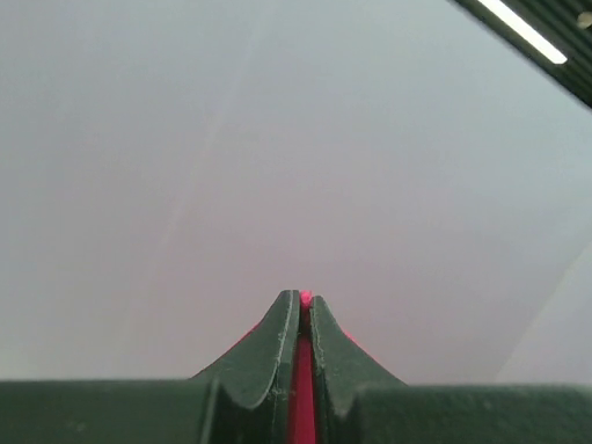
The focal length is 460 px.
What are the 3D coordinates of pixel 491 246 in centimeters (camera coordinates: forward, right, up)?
(90.8, 39.7, -5.0)

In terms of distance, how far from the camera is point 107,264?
70.3 centimetres

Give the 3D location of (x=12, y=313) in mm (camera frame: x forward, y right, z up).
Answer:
(685, -430, -139)

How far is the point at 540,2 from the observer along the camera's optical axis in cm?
274.3

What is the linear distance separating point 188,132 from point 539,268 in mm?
779

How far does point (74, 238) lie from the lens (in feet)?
2.22

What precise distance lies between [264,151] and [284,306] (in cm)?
60.6

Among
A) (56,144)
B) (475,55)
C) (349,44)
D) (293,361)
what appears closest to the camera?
(293,361)

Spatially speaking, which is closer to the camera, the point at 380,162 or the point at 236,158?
the point at 236,158

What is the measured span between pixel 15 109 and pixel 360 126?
49.1 cm

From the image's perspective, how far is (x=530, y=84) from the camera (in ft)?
2.63

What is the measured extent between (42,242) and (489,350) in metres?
0.92

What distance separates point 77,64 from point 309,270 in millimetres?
473

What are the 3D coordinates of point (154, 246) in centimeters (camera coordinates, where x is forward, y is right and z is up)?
(71.6, -22.1, -3.9)

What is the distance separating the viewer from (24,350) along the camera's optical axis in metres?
0.71

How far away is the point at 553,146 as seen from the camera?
86.2 cm

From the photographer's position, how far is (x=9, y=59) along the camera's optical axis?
579mm

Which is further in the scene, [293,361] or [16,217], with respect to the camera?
[16,217]

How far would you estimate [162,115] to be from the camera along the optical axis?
2.150 feet

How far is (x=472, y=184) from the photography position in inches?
33.25

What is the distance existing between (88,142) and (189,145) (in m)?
0.14

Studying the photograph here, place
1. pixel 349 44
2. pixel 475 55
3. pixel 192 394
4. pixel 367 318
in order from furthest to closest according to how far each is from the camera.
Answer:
pixel 367 318 > pixel 475 55 > pixel 349 44 > pixel 192 394

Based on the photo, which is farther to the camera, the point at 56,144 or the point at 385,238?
the point at 385,238
